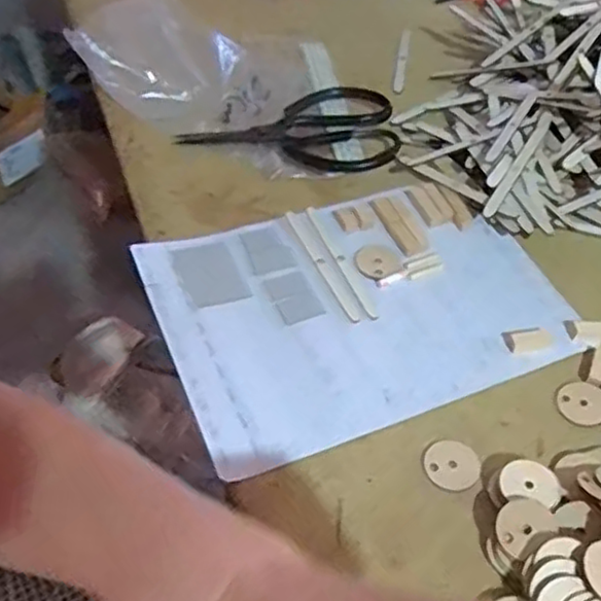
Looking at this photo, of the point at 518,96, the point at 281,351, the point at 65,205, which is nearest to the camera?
the point at 281,351

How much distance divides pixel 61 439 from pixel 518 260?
0.38 m

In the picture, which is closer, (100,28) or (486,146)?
(486,146)

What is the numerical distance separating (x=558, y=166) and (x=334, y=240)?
207mm

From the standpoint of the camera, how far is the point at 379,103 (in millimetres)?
653

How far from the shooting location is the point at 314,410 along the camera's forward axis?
43.8 centimetres

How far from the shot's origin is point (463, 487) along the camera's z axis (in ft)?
1.33

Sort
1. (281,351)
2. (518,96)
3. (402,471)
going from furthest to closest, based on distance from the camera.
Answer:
(518,96) → (281,351) → (402,471)

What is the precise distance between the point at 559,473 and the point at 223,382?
216 mm

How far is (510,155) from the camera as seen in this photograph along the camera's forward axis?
1.870 ft

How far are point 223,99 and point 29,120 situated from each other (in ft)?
3.50

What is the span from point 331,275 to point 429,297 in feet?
0.24

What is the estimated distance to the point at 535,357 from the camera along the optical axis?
0.47 metres

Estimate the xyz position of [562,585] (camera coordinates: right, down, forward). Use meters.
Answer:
(0.133, 0.144, 0.338)

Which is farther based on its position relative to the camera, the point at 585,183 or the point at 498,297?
the point at 585,183

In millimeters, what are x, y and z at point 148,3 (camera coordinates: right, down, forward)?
(-138, -273, 686)

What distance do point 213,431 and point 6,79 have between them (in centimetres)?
160.3

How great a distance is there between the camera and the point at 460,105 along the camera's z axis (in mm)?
672

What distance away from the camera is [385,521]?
394mm

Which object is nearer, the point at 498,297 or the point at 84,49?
the point at 498,297

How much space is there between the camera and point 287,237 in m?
0.55

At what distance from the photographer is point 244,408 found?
1.444ft

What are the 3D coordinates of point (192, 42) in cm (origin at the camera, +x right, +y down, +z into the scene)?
(-10.2, -24.8, 70.9)
